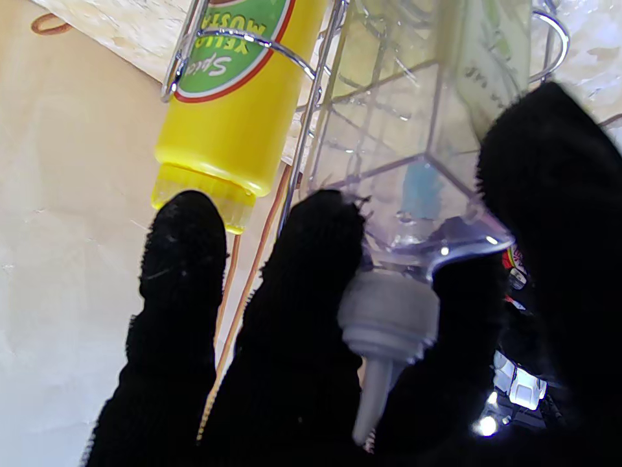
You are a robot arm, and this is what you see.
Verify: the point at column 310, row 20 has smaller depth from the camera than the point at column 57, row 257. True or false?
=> true
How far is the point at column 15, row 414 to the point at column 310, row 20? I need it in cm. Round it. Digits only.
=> 34
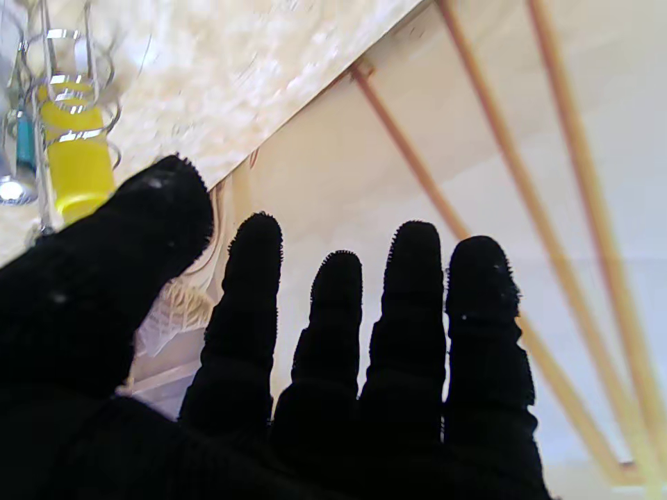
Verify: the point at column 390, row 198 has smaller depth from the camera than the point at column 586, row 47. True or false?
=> false
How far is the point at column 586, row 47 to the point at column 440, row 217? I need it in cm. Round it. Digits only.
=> 16
